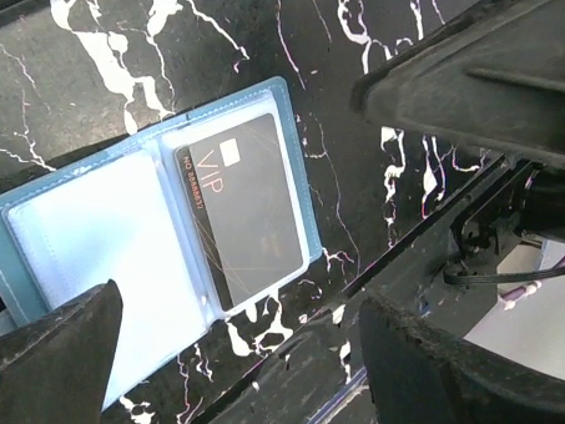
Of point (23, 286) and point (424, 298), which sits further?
point (424, 298)

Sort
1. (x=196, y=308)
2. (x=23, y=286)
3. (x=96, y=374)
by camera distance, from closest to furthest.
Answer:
(x=96, y=374) → (x=23, y=286) → (x=196, y=308)

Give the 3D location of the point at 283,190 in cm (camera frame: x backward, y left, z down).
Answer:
(-24.6, 0.0, -1.1)

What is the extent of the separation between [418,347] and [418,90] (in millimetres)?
104

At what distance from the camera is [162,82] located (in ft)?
0.682

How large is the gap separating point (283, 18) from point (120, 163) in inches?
4.43

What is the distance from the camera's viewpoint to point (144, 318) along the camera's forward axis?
206 millimetres

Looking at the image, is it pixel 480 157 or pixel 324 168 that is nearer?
pixel 324 168

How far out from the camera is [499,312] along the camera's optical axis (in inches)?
18.44

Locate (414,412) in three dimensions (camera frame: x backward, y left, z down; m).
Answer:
(-0.101, -0.027, 0.041)

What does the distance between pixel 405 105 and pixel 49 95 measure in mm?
130

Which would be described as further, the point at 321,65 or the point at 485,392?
the point at 321,65

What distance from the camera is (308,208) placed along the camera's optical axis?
0.895 ft

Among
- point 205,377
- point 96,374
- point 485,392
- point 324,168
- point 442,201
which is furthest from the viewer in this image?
point 442,201

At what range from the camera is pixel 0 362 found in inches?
3.23

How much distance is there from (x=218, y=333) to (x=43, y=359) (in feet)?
0.559

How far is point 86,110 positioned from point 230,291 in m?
0.106

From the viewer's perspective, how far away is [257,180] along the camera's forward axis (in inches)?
9.23

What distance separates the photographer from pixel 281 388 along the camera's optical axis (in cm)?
29.9

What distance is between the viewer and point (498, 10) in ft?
0.543

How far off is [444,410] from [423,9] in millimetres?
279

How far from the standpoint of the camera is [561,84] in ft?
0.539

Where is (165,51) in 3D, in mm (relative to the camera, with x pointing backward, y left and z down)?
(-206, 50, -67)
